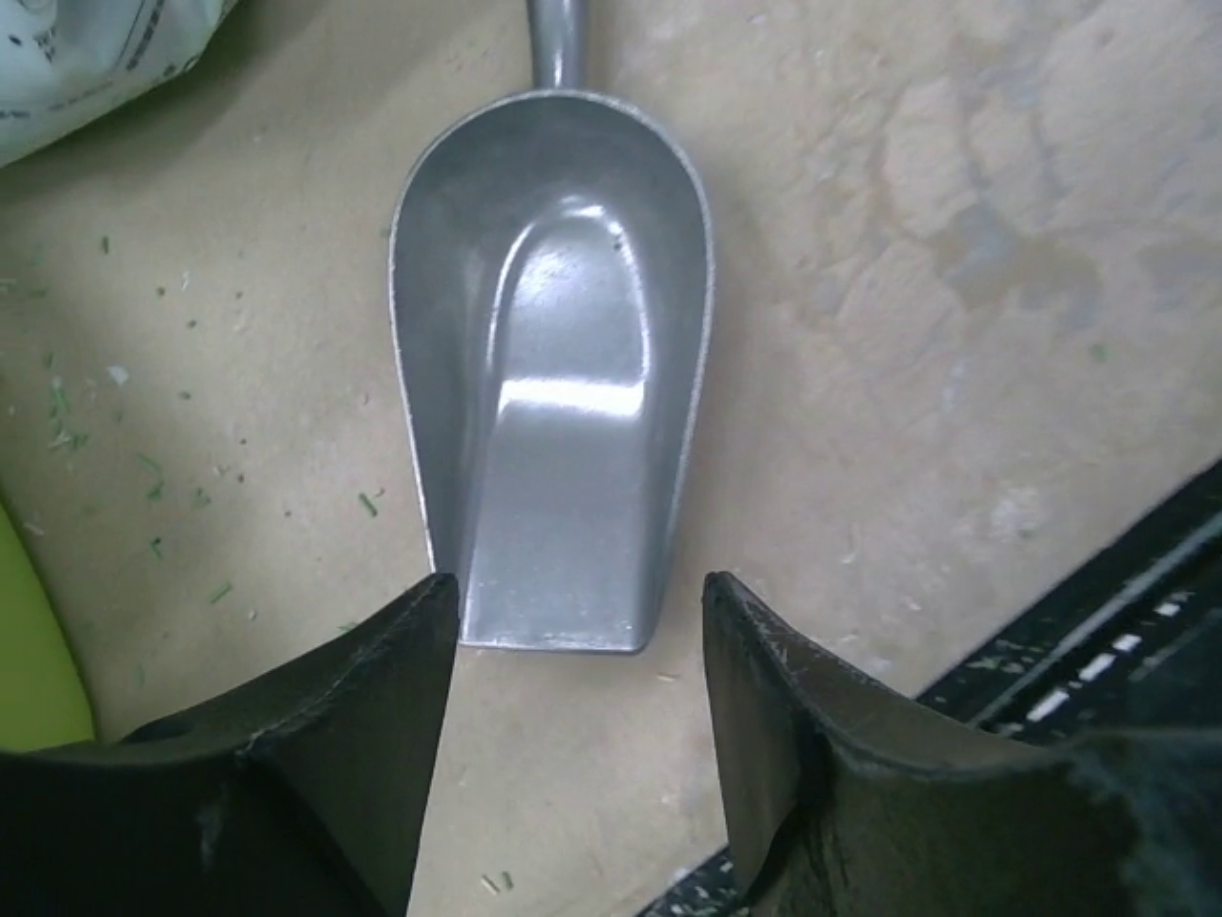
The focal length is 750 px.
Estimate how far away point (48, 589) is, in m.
0.236
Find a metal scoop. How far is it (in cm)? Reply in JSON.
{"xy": [554, 249], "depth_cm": 22.0}
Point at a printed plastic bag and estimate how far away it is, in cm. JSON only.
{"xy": [79, 58], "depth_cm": 15.2}
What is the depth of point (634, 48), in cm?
21.7
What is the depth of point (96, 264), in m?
0.234
